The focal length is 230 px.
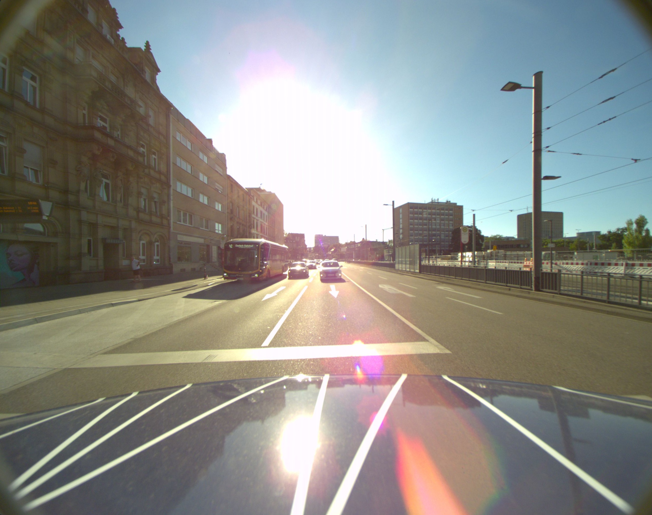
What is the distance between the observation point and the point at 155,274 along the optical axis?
69.1 ft

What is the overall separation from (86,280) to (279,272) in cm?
1322

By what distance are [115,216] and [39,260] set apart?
4824mm

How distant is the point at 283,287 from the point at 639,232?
54.6 m

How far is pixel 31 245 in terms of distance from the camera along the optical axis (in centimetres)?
1294

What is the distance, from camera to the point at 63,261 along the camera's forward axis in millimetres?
13760

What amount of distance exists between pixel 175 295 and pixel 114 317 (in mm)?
3911

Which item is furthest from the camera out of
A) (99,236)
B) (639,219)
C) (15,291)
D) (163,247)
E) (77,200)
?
(639,219)

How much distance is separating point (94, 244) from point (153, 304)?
11.5 metres

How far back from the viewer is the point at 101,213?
15625mm

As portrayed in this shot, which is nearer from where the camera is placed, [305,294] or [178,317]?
[178,317]

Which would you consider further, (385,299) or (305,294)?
(305,294)

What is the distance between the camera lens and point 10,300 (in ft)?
31.5

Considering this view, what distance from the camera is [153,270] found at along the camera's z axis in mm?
20778

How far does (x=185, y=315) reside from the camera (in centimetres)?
739

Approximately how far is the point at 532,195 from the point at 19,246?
25.3 meters

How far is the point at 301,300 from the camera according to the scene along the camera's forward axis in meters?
9.53

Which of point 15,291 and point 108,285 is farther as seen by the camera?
point 108,285

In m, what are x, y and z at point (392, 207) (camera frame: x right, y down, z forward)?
(8.29, -6.77, 29.29)

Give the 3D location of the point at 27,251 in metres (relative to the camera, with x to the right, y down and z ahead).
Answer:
(-16.71, -0.48, 12.78)

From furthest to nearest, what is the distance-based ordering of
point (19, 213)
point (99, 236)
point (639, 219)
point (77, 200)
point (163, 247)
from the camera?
point (639, 219) > point (163, 247) > point (99, 236) > point (77, 200) > point (19, 213)

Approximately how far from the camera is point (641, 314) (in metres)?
6.12

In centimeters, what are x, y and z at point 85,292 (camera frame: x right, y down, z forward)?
(-1253, 169, 1186)
